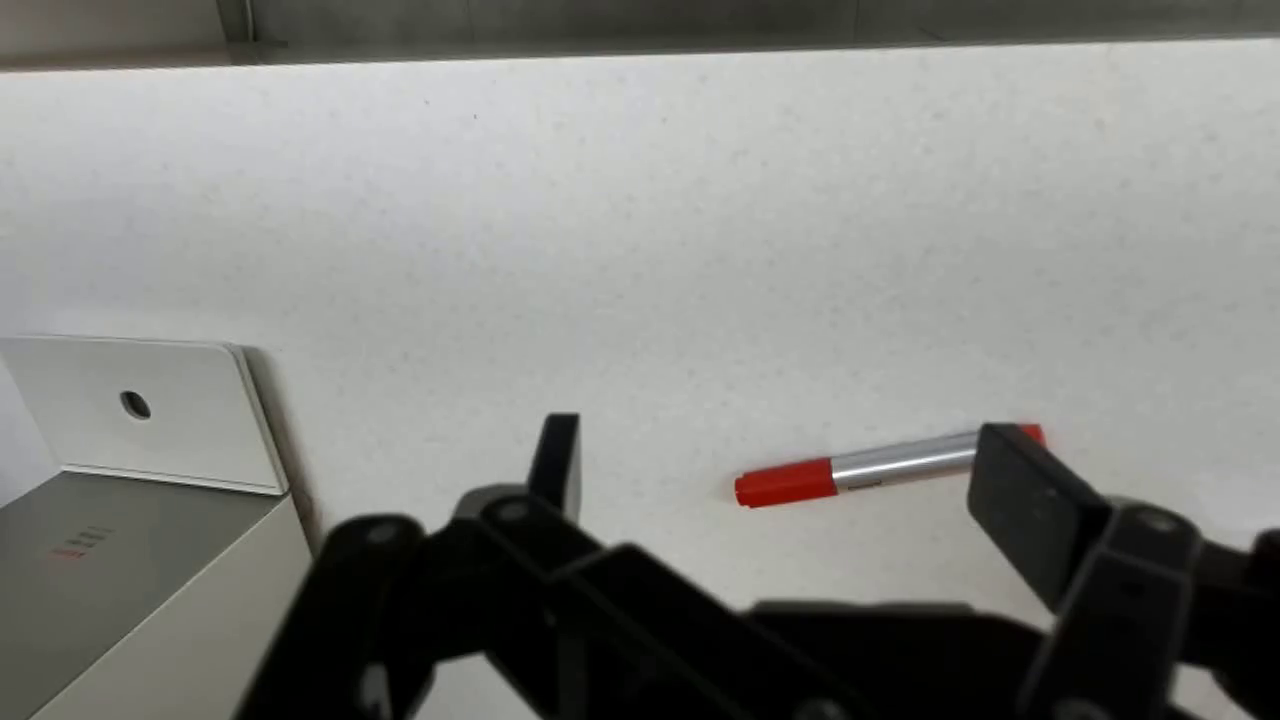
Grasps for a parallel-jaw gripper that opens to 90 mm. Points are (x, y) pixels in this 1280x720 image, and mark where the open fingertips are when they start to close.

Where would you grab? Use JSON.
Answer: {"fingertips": [[833, 433], [852, 499]]}

